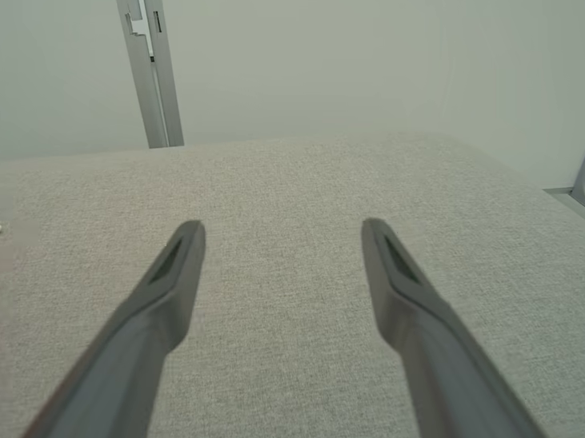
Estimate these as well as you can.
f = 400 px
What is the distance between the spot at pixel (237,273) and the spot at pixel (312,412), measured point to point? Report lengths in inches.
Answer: 4.3 inches.
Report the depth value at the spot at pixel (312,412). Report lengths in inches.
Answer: 8.3 inches.
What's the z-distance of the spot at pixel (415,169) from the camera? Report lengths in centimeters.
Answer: 42.9 centimeters.
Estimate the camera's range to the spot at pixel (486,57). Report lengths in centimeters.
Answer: 72.6 centimeters.
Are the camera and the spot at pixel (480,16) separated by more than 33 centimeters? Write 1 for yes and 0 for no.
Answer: 1
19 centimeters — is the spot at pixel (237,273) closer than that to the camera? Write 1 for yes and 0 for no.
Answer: 0
